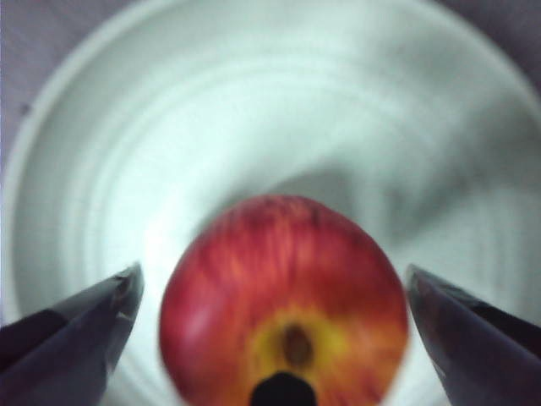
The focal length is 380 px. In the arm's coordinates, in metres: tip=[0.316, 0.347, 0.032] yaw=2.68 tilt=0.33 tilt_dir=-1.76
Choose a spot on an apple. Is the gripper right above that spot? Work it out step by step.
Apple: pixel (283, 299)
Where the gripper would land: (276, 275)
Error right in the picture ~ 0.005 m
Error up in the picture ~ 0.007 m (measured in the arm's xy plane; from this camera angle, the point appears below the landing spot)
Picture right, in the arm's axes = (cos(yaw), sin(yaw)) = (cos(2.68), sin(2.68)) = (-0.895, 0.445)
Picture up, in the arm's axes = (-sin(yaw), cos(yaw)) = (-0.445, -0.895)
Move = error right * picture right + error up * picture up = 0.005 * (-0.895, 0.445) + 0.007 * (-0.445, -0.895) = (-0.008, -0.004) m
Target = tip + move = (0.316, 0.347) + (-0.008, -0.004) = (0.308, 0.343) m
Length of the move = sqrt((-0.008)**2 + (-0.004)**2) = 0.009 m
Lined up (within 0.02 m)? 0.009 < 0.02, so yes
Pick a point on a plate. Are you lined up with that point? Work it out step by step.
Plate: pixel (254, 111)
Where the gripper would land: (276, 275)
Error right in the picture ~ -0.011 m
Error up in the picture ~ 0.060 m
Picture right, in the arm's axes = (cos(yaw), sin(yaw)) = (cos(2.68), sin(2.68)) = (-0.895, 0.445)
Picture up, in the arm's axes = (-sin(yaw), cos(yaw)) = (-0.445, -0.895)
Move = error right * picture right + error up * picture up = -0.011 * (-0.895, 0.445) + 0.060 * (-0.445, -0.895) = (-0.017, -0.059) m
Target = tip + move = (0.316, 0.347) + (-0.017, -0.059) = (0.299, 0.288) m
Length of the move = sqrt((-0.017)**2 + (-0.059)**2) = 0.061 m
Lined up (within 0.02 m)? 0.061 >= 0.02, so no
